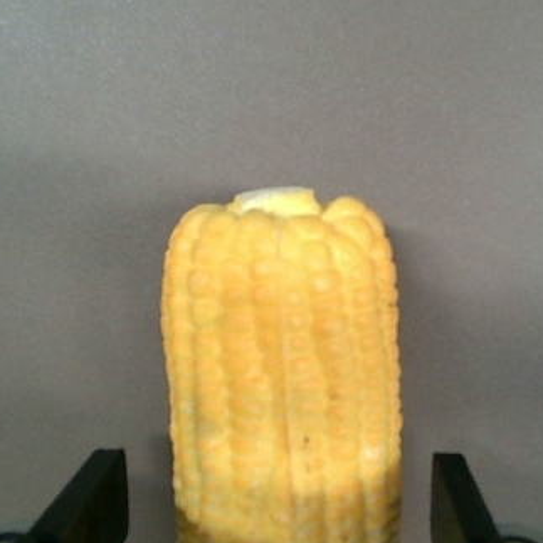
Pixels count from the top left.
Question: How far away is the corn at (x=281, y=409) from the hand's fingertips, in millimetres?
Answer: roughly 50 mm

